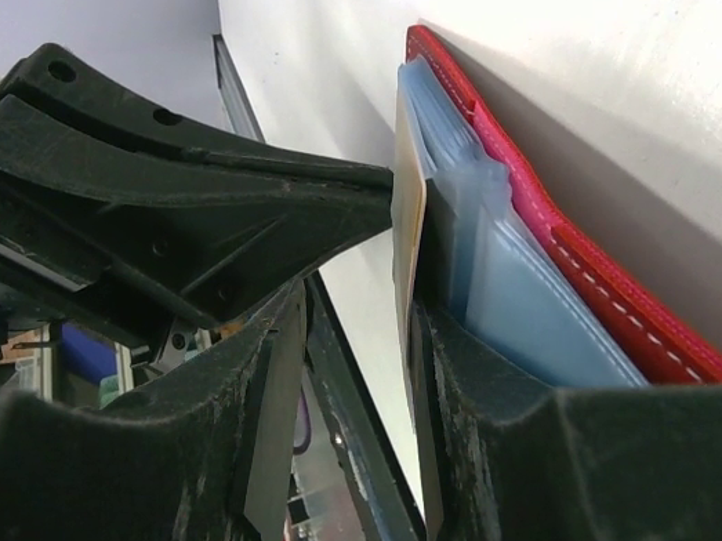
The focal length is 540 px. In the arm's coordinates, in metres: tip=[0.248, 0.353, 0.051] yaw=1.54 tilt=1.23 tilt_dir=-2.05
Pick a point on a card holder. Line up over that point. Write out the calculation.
Card holder: pixel (670, 353)
Where the gripper would land: (470, 268)
Gap right in the image ≈ 0.077 m
Gap up in the image ≈ 0.031 m (measured in the arm's xy plane; from this camera angle, the point appears below the landing spot)
Image right, in the arm's axes = (cos(yaw), sin(yaw)) = (cos(1.54), sin(1.54)) = (0.031, 1.000)
Image up, in the arm's axes = (-sin(yaw), cos(yaw)) = (-1.000, 0.031)
Move = gap right * image right + gap up * image up = 0.077 * (0.031, 1.000) + 0.031 * (-1.000, 0.031) = (-0.029, 0.078) m
Target = tip + move = (0.248, 0.353) + (-0.029, 0.078) = (0.219, 0.431) m
Distance to move = sqrt((-0.029)^2 + 0.078^2) = 0.083 m
Already lined up (within 0.02 m)? 0.083 >= 0.02, so no
